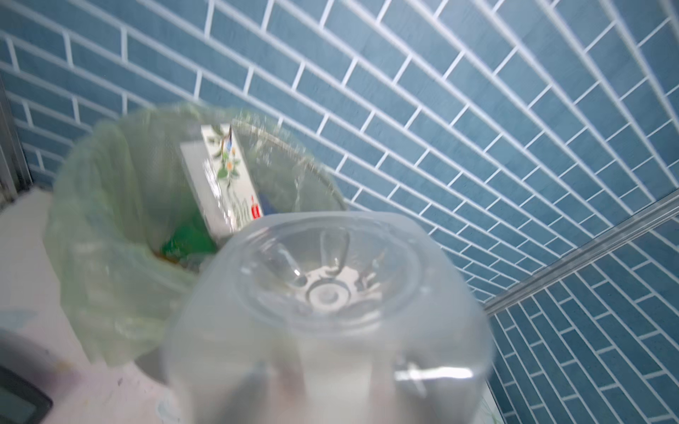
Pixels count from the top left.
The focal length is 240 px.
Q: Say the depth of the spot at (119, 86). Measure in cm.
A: 35
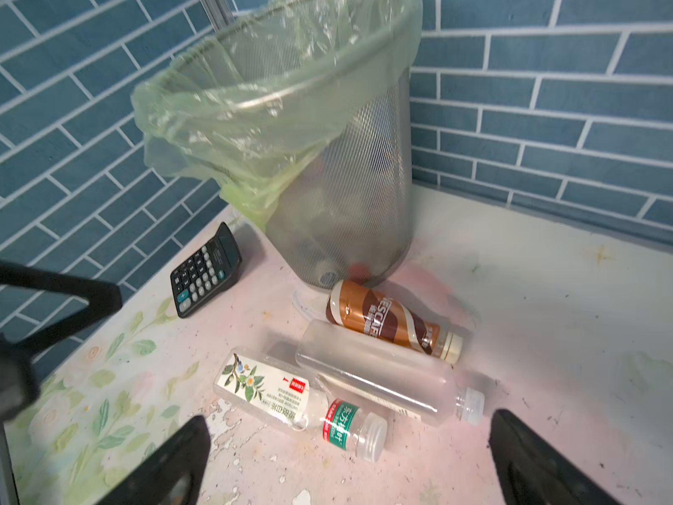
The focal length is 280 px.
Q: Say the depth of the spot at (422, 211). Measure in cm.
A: 49
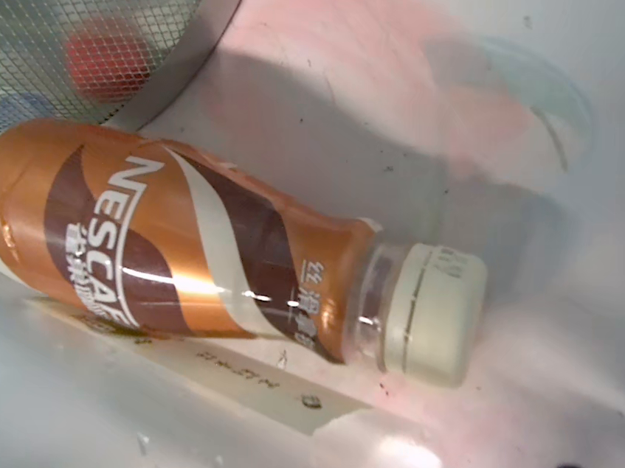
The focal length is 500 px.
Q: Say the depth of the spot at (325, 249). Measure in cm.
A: 12
